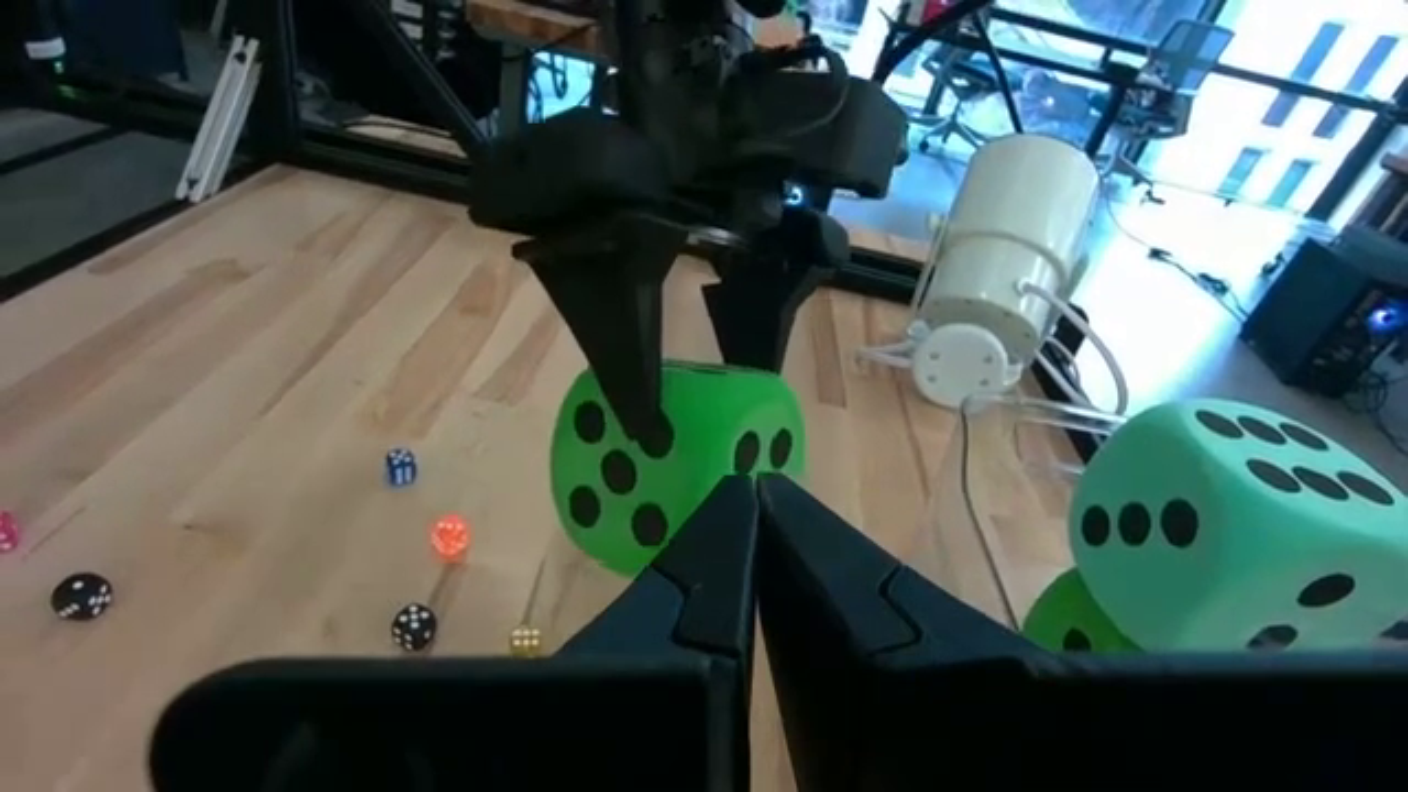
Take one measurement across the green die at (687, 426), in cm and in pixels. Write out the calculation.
True size ≈ 9.9 cm
Opposite edges: (558, 504), (775, 374)
Size in the image = √((775 - 558)² + (504 - 374)²) = 253 px
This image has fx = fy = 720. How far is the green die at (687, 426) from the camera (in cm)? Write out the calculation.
Depth = focal length · true size / size in the image = 720 · 9.9 / 253 = 28.2 cm
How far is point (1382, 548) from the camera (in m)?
0.218
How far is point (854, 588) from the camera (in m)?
0.071
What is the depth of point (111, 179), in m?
0.587
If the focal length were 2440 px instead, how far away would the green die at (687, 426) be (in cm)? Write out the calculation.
Depth = focal length · true size / size in the image = 2440 · 9.9 / 253 = 95.5 cm
